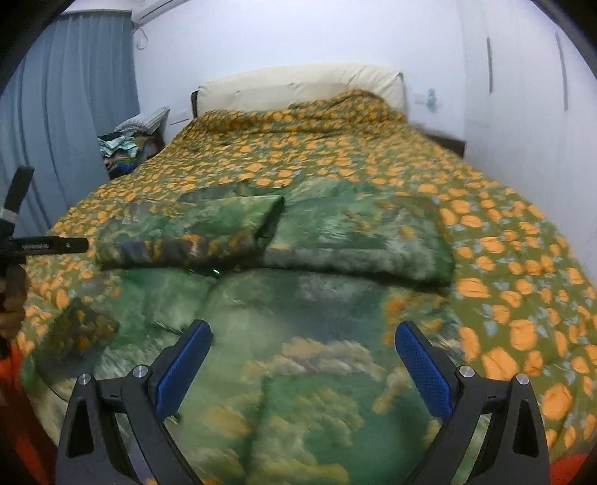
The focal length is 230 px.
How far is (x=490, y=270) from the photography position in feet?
0.850

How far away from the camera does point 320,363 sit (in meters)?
0.173

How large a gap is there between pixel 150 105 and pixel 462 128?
3.002 meters

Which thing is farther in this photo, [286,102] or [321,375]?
[286,102]

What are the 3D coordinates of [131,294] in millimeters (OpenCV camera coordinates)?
(-233, 52, 247)

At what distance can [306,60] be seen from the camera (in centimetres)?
126.1

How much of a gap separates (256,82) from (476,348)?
1900 mm

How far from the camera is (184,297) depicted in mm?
247

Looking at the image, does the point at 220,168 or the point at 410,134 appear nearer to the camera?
the point at 220,168

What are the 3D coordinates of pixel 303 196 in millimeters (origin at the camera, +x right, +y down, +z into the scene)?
(2, -107, 400)

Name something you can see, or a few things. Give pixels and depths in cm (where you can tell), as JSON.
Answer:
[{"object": "blue curtain", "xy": [75, 93]}, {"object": "cream headboard cushion", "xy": [298, 82], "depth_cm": 130.5}]

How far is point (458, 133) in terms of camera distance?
1486 millimetres

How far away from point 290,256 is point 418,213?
18.2cm

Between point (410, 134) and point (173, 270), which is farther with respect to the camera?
point (410, 134)

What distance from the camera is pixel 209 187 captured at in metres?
0.446

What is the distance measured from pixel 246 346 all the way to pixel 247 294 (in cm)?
6.5

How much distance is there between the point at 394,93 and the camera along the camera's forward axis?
1269 mm

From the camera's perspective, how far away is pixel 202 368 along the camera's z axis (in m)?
0.173
